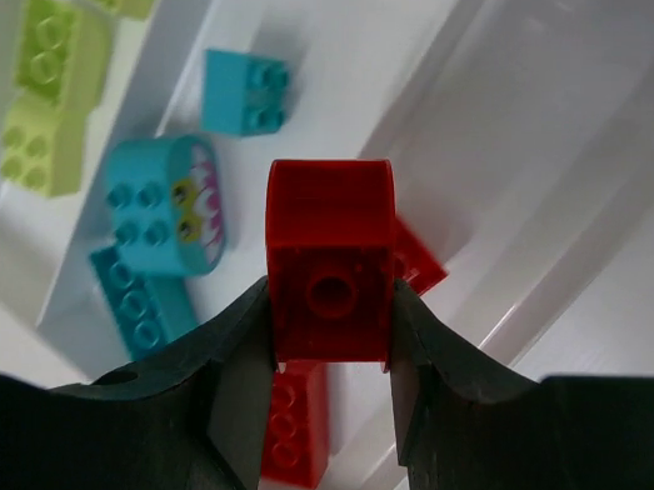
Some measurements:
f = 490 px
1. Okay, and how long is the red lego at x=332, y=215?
Roughly 53 mm.
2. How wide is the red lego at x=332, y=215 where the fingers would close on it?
Roughly 32 mm.
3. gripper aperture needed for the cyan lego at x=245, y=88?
Roughly 32 mm.
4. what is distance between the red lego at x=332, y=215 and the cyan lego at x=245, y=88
Roughly 86 mm.
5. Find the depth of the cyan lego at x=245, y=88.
Roughly 185 mm.
